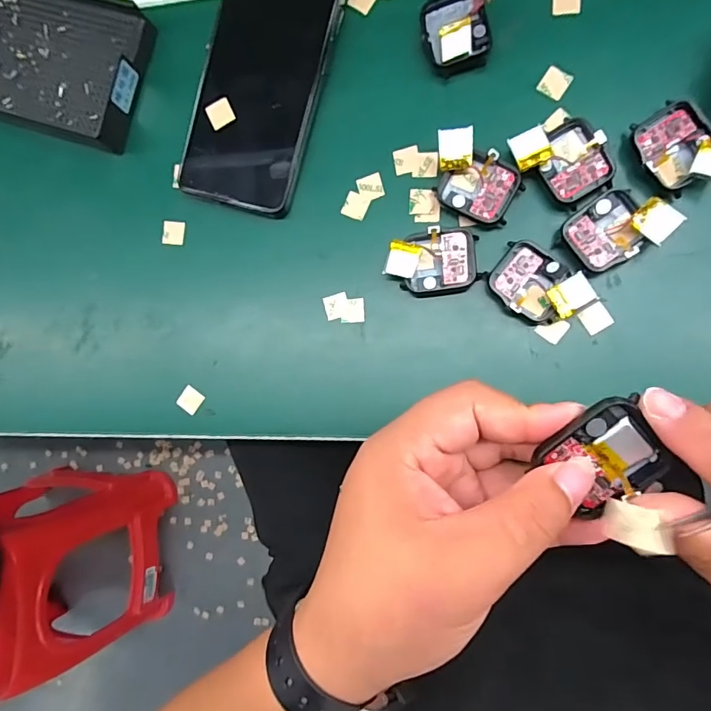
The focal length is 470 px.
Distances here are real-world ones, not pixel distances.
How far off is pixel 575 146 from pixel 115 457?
115.3 cm

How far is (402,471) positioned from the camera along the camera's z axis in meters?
0.17

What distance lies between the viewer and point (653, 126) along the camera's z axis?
0.901ft

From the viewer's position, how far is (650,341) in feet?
0.90

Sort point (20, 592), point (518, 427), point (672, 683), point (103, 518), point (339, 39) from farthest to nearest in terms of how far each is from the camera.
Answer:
point (103, 518) > point (20, 592) > point (339, 39) > point (672, 683) > point (518, 427)

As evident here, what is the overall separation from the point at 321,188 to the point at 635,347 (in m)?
0.22

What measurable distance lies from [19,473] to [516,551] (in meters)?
1.44

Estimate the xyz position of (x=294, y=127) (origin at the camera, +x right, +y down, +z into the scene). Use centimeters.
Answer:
(-3.9, -14.4, 31.0)

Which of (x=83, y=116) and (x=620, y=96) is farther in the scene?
(x=83, y=116)

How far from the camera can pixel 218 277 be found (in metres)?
0.33

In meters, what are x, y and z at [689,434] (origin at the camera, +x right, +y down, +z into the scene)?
(0.114, 0.027, 0.158)

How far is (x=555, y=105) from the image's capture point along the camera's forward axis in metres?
0.29

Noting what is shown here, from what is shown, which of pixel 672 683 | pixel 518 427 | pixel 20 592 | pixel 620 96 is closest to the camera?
pixel 518 427

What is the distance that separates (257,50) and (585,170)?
21.5 centimetres

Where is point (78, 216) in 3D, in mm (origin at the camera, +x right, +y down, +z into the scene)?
(-202, -100, 350)

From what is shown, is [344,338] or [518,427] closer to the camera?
[518,427]

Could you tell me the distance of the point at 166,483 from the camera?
1.08m

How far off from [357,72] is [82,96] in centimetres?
18.9

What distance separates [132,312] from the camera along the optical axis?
0.33 m

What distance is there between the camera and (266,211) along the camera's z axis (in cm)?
31.5

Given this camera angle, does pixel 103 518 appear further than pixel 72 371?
Yes

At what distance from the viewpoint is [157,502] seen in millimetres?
1026

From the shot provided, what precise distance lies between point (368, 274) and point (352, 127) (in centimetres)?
9.4
